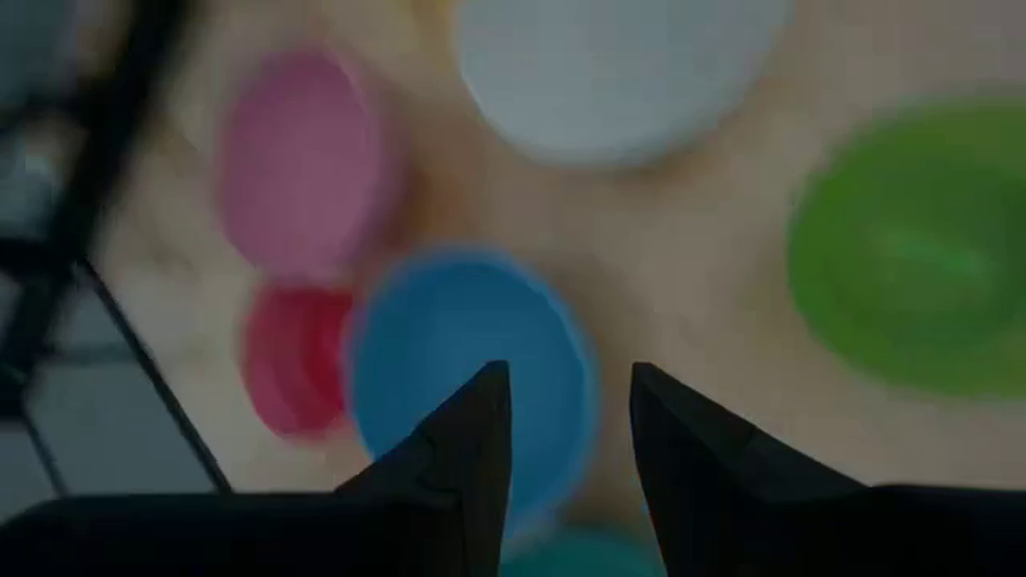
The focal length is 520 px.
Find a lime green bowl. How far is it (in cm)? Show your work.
Position in the image: (906, 250)
Edge pixels: (907, 111), (907, 383)
Size in pixels = 383 − 111 = 272 px
True size ≈ 12.4 cm
Depth = focal length × true size / size in pixels = 520 × 12.4 / 272 = 23.7 cm
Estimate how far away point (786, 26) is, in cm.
25.6
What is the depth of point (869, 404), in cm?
25.3
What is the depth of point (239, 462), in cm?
47.2
